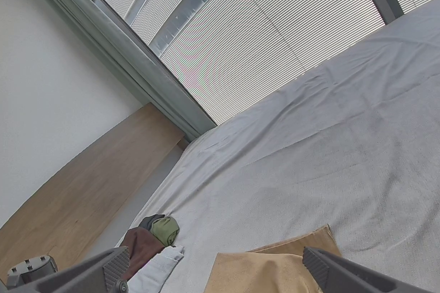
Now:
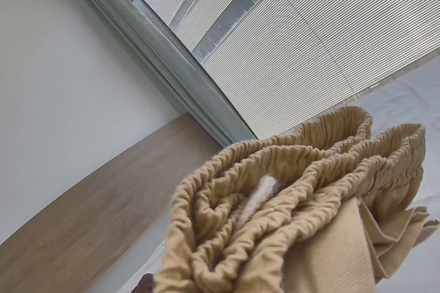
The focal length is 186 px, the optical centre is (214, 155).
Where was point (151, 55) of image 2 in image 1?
[114, 52]
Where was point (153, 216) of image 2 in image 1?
[128, 193]
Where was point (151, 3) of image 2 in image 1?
[110, 2]
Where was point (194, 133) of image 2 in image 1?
[157, 120]
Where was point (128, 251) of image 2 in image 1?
[110, 225]
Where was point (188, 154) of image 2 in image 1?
[153, 138]
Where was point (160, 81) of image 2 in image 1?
[123, 76]
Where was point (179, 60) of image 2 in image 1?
[140, 56]
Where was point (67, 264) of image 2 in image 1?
[58, 243]
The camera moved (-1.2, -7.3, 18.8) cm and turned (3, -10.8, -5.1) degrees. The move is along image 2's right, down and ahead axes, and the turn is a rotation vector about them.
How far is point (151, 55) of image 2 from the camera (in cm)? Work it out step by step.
Match in image 1: (114, 52)
Lens distortion: too large to triangulate
Depth ≈ 115.1 cm
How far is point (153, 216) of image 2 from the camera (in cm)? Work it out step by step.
Match in image 1: (128, 193)
Lens distortion: too large to triangulate
Depth ≈ 90.9 cm
